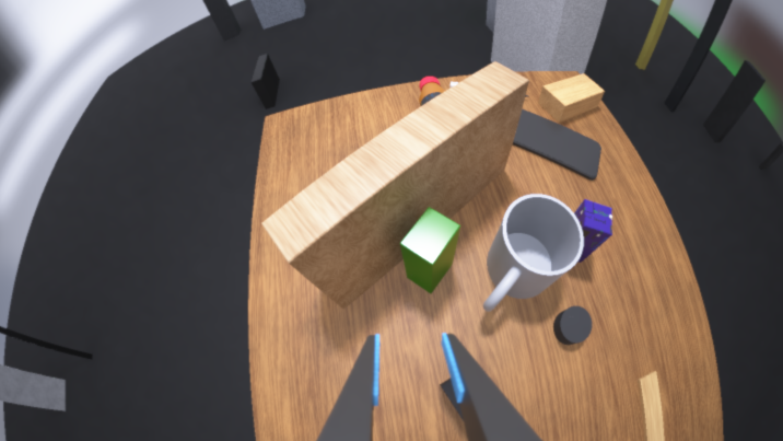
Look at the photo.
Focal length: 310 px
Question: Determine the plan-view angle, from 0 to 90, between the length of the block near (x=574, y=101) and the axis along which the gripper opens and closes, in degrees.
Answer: ~25°

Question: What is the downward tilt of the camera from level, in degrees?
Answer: ~61°

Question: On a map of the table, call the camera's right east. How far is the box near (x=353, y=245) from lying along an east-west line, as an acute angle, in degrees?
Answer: ~41°

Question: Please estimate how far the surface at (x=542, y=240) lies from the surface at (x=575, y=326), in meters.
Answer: ~0.10 m

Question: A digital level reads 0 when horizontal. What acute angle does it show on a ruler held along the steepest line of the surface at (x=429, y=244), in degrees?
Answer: ~0°

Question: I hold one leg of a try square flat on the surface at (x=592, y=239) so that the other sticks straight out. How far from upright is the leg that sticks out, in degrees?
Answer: ~90°

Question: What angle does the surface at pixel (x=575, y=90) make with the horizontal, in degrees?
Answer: ~0°

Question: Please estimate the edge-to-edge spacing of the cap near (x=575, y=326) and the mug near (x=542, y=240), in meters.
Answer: ~0.03 m

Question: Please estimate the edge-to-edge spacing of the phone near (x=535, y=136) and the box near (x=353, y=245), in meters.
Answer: ~0.03 m

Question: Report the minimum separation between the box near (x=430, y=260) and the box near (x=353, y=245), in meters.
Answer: ~0.01 m

